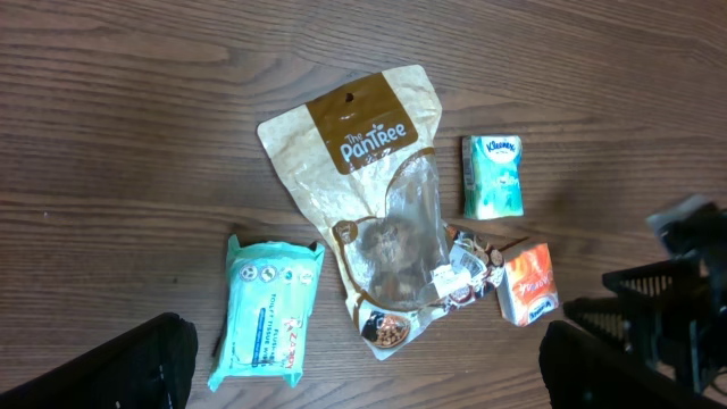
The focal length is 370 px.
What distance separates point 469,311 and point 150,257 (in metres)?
0.30

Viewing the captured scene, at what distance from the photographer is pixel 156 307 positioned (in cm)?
29.3

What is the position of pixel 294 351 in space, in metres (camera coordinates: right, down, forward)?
(-0.058, 0.121, 0.305)

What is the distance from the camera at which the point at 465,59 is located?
33.6cm

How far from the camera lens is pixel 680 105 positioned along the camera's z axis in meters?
0.42

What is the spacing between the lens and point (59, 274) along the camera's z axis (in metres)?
0.27

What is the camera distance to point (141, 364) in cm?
7.8

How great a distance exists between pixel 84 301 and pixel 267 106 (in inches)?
8.06

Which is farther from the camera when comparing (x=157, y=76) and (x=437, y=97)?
(x=437, y=97)

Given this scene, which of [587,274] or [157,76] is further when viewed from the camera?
[587,274]

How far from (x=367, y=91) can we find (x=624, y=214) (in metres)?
0.34

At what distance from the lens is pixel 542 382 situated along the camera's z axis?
42.2 centimetres

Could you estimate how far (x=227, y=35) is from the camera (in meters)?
0.28

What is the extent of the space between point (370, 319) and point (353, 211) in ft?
0.31

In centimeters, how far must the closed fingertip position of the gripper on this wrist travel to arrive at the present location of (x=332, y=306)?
24.8

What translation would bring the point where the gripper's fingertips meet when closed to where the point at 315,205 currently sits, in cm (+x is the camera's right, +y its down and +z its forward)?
(-3.9, -3.4, 20.4)

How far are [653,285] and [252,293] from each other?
1.134 ft

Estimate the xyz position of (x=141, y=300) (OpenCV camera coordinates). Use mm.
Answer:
(-177, 75, 289)

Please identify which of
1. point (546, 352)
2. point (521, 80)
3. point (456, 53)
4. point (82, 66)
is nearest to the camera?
point (546, 352)

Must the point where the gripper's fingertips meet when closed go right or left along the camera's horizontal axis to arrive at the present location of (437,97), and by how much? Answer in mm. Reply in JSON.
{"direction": "right", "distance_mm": 67}

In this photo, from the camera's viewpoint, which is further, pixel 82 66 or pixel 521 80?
pixel 521 80

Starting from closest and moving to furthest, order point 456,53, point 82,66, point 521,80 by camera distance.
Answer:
point 82,66 → point 456,53 → point 521,80

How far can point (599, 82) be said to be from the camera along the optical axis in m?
0.38

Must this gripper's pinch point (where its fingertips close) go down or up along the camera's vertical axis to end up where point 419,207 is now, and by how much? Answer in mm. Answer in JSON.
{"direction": "up", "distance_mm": 32}

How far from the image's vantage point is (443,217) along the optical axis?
354mm

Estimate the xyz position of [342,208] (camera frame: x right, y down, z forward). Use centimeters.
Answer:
(-1.9, 0.2, 30.4)

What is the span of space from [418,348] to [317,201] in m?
0.19
